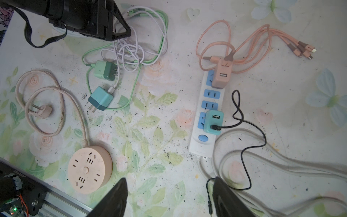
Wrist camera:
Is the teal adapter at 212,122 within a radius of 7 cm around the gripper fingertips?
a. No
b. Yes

a

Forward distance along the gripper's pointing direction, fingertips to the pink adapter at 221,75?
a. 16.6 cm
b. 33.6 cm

a

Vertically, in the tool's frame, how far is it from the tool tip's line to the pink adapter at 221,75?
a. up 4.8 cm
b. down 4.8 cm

a

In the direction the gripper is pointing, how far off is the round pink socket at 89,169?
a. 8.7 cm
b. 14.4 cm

b

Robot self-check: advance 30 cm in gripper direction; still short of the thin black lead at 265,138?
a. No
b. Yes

a

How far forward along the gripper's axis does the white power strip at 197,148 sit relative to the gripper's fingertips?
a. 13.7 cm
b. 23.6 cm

a

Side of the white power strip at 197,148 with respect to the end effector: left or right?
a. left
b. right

b

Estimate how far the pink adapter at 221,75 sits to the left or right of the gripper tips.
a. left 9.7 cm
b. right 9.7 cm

b

